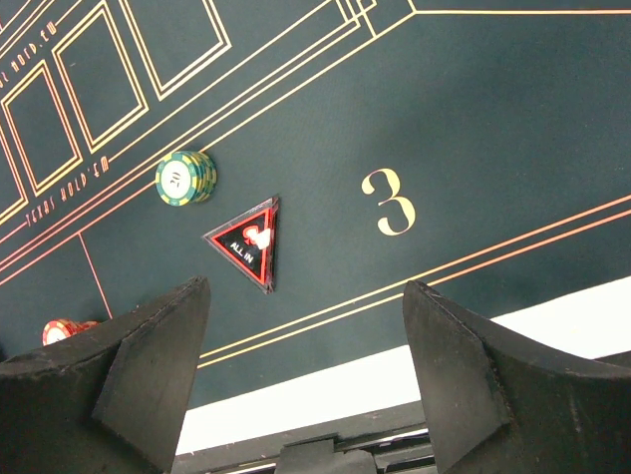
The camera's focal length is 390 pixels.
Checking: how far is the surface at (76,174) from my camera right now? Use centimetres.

Roughly 36.4 cm from the viewpoint.

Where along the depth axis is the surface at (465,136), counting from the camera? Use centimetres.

Somewhere near 23.4 cm.

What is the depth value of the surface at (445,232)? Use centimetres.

24.4 cm or so.

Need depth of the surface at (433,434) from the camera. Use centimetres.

The surface at (433,434) sits about 11.2 cm away.

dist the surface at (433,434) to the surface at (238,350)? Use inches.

Straight line: 8.9 in.

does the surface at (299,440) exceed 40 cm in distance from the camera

no

